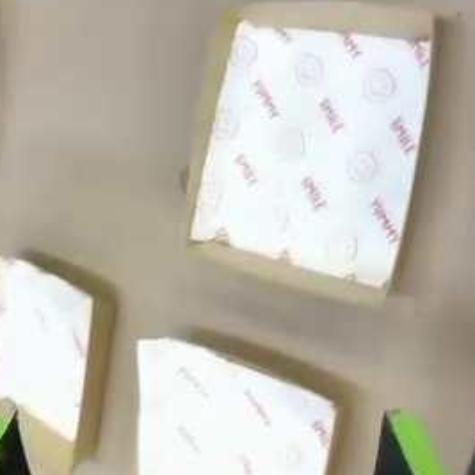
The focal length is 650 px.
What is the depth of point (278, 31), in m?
0.358
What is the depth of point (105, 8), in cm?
45.6
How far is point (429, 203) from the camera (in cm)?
31.3
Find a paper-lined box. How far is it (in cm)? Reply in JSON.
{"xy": [315, 86], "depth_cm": 35.0}
